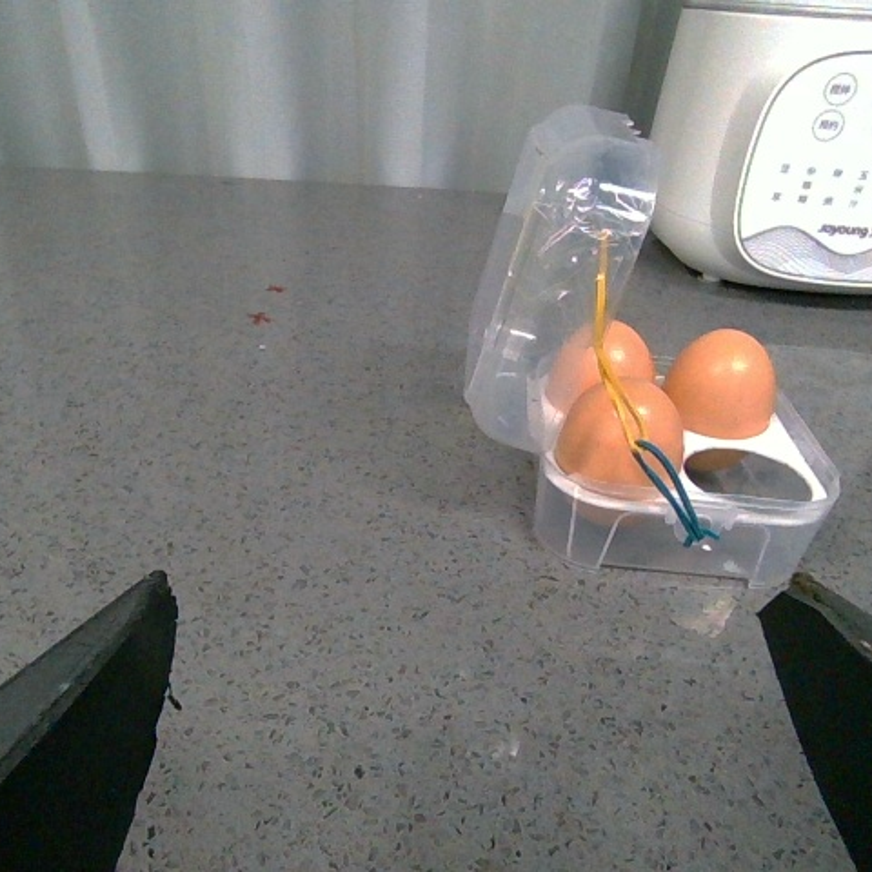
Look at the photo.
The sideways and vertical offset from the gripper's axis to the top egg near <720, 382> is 11 cm right and 4 cm down.
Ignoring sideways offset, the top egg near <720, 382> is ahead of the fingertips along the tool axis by 17 cm.
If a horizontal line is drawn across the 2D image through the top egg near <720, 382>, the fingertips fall below it.
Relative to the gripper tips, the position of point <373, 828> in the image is lower.
